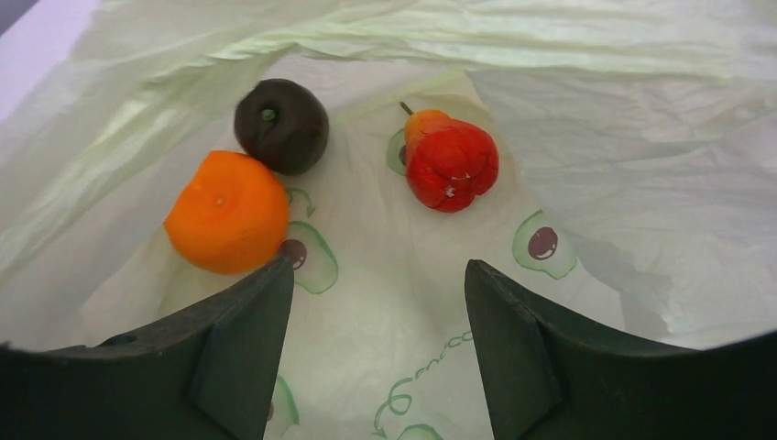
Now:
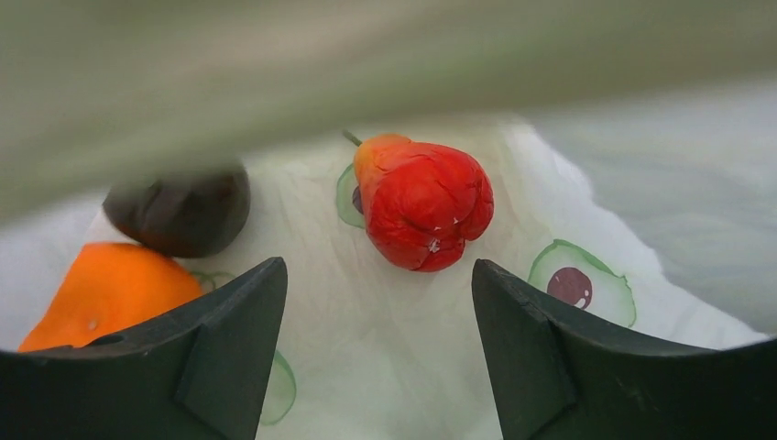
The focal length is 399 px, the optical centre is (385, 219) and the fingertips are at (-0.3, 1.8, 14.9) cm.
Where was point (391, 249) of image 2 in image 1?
[420, 188]
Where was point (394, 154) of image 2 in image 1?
[434, 124]
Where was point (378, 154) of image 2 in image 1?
[423, 122]
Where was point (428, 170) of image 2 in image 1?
[455, 138]
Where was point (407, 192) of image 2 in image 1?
[437, 150]
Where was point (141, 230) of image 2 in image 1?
[258, 148]
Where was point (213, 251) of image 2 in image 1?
[298, 172]
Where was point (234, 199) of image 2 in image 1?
[319, 138]
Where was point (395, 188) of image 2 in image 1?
[430, 146]
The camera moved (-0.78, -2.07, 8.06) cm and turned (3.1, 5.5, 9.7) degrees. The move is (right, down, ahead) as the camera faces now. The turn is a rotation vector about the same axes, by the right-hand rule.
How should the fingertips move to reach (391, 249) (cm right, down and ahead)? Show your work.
In image 1: (420, 188)
Lens distortion: small
With the camera's turn undone = (420, 188) rotated by (-3.1, -5.5, -9.7) degrees = (378, 207)
Parallax in y = 207 - 249 = -42 px
Pixels from centre = 207 - 219 = -12 px
Depth = (focal length * move down - pixels from centre * move ahead) / parallax = (399 * (-2.07) - (-12) * 8.06) / (-42) = (-825.93 - (-96.72)) / (-42) = -729.21 / (-42) = 17.4 cm
Right of the camera = (x - centre x) * depth / focal length = (391 - 385) * 17.4 / 399 = 0.3 cm
Down from the camera = (y - centre y) * depth / focal length = (249 - 219) * 17.4 / 399 = 1.3 cm
From the fingertips = (right, down, depth) - fingertips = (0.3, 1.3, 17.4) - (-0.3, 1.8, 14.9) = (0.6, -0.5, 2.5) cm
Would the fingertips close on that exact spot? no
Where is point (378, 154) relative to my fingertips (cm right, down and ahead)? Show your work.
In image 1: (423, 122)
Lens distortion: small, but the shift is too small to rely on once the turn is undone
Depth ≈ 20.2 cm
Right of the camera = (x - centre x) * depth / focal length = (378 - 385) * 20.2 / 399 = -0.4 cm
Down from the camera = (y - centre y) * depth / focal length = (154 - 219) * 20.2 / 399 = -3.3 cm
From the fingertips = (right, down, depth) - fingertips = (-0.4, -3.3, 20.2) - (-0.3, 1.8, 14.9) = (-0.1, -5.1, 5.3) cm
Would the fingertips close on that exact spot? no
